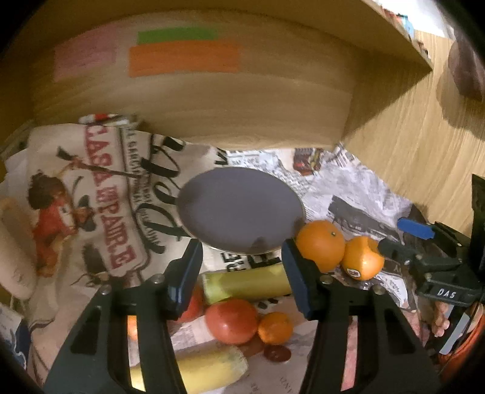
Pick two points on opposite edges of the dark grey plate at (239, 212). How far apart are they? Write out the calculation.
True size: about 19.3 cm
Opposite edges: (175, 202), (306, 219)
Apparent size = sqrt((306 - 175)^2 + (219 - 202)^2) = 132 px
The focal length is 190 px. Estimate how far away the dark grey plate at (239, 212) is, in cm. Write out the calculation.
Distance = focal length * true size / apparent size = 190 * 19.3 / 132 = 27.8 cm
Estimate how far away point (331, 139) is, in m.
0.457
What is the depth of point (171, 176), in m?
0.308
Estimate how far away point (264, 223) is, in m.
0.269
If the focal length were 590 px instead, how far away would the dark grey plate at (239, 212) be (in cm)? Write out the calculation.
Distance = focal length * true size / apparent size = 590 * 19.3 / 132 = 86.3 cm
